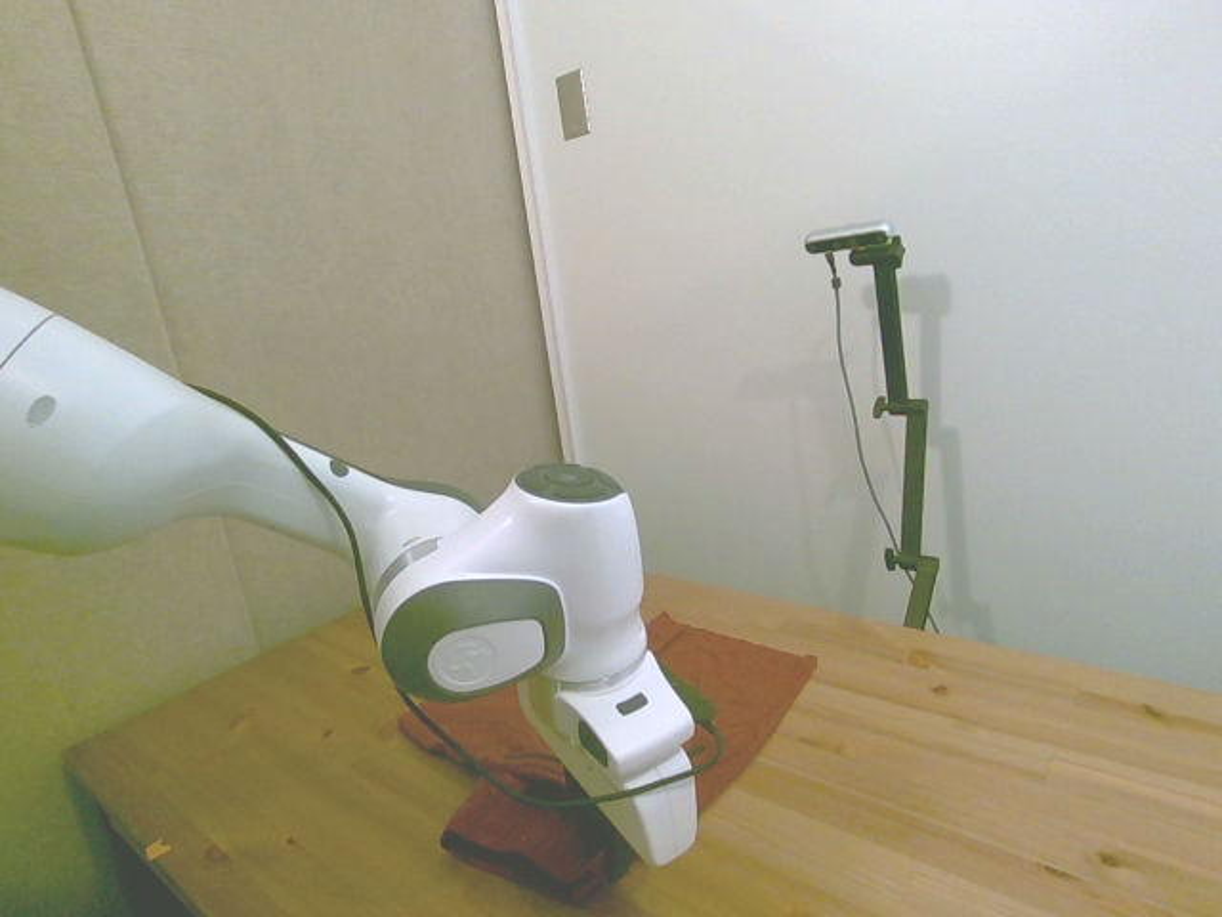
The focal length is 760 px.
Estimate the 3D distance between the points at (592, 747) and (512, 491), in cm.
17.4
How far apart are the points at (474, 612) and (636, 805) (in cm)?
16.5
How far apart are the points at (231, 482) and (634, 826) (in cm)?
33.9
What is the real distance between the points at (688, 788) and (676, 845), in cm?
3.9
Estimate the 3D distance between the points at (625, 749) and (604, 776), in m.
0.070
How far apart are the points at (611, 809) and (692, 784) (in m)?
0.072
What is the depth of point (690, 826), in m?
0.496
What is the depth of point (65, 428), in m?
0.335
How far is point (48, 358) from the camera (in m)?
0.338
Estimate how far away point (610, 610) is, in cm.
48.1
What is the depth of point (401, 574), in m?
0.459
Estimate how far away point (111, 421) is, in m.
0.348
